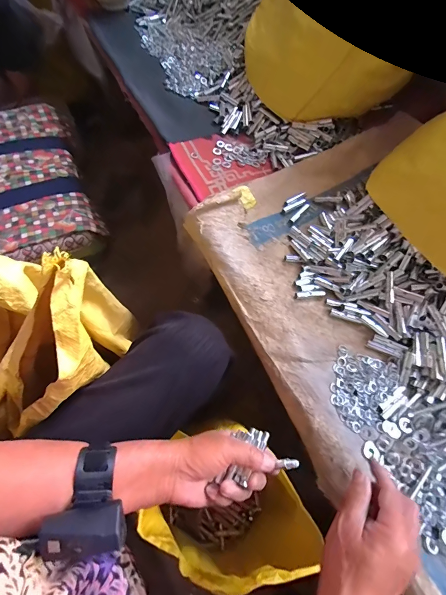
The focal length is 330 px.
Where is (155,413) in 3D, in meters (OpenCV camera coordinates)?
(-0.081, 0.136, 0.399)

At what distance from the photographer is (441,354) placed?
1.380 ft

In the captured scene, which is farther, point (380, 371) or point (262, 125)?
point (262, 125)

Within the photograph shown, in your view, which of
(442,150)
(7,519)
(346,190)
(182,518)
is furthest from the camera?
(182,518)

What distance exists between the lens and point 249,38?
0.581m

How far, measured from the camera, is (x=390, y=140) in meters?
0.575

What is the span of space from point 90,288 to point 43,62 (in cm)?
95.0

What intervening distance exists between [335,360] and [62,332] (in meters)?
0.338

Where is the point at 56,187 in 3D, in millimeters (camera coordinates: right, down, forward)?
(-377, -250, 719)

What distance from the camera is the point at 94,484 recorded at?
32.0cm

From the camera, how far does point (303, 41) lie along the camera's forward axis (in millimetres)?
500

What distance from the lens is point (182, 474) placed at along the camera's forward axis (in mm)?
353

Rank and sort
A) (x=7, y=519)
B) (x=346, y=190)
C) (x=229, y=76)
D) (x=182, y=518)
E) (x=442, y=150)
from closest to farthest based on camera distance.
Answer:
1. (x=7, y=519)
2. (x=442, y=150)
3. (x=346, y=190)
4. (x=229, y=76)
5. (x=182, y=518)

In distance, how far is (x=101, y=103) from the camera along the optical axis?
3.503 feet

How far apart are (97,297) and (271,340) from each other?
0.810 ft

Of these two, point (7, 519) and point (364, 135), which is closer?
point (7, 519)

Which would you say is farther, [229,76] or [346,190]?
[229,76]

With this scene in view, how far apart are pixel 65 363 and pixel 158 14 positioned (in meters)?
0.811

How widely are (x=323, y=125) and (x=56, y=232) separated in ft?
1.814

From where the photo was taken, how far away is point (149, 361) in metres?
0.411

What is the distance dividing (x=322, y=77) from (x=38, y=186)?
2.013 ft

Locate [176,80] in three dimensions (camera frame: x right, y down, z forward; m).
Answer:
(-0.094, -0.434, 0.630)

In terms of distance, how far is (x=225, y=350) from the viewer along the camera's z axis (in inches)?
17.28
